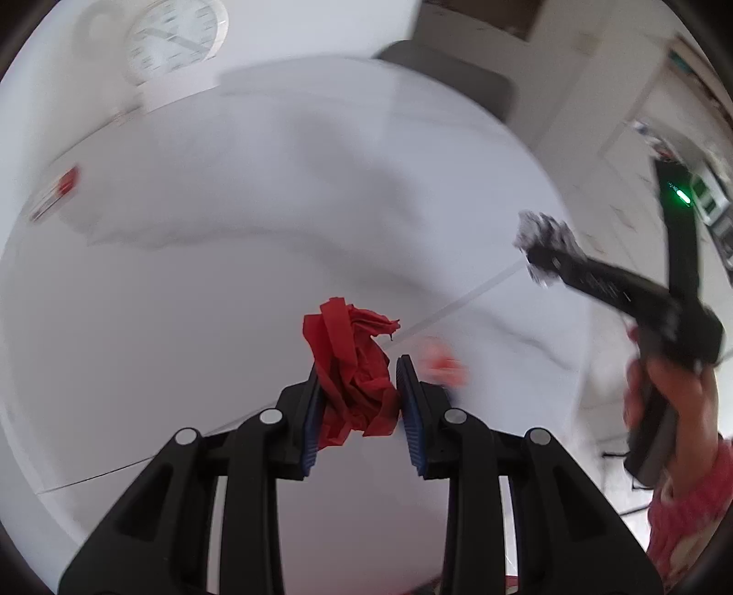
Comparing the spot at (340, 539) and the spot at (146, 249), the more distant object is the spot at (146, 249).
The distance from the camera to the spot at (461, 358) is 10.2 inches.
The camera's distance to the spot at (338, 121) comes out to 15.5 inches.
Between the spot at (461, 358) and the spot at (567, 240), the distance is 5.8 inches.
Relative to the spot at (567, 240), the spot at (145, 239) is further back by 2.7 inches.
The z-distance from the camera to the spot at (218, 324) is 9.1 inches.
